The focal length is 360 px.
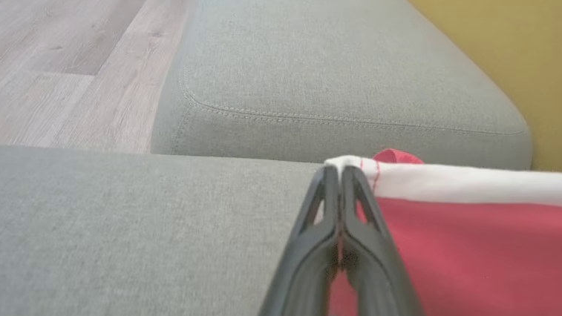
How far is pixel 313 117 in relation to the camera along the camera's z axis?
1.471 feet

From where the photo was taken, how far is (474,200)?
0.11 meters

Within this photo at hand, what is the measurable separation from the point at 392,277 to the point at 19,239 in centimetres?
23.9

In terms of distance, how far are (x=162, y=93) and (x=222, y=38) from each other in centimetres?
11.5

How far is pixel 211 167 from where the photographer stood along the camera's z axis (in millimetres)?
314

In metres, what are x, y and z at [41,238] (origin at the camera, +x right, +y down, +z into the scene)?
(-0.139, 0.047, 0.233)

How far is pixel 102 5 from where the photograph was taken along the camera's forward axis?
146.1cm

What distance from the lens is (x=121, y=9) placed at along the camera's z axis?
1.46 metres

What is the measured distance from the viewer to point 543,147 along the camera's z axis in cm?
54.8

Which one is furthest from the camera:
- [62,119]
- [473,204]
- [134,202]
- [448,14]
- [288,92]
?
[62,119]

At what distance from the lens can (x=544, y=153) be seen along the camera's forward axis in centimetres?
54.6

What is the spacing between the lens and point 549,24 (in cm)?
53.9

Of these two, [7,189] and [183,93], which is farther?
[183,93]

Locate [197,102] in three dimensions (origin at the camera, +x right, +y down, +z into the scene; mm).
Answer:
(-98, -66, 449)

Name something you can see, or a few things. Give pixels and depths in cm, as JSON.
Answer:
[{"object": "grey seat cushions", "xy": [323, 50], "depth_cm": 53.3}]

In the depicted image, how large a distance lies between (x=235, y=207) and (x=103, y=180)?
97mm

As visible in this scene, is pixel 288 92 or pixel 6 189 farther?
pixel 288 92

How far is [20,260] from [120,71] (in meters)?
0.99
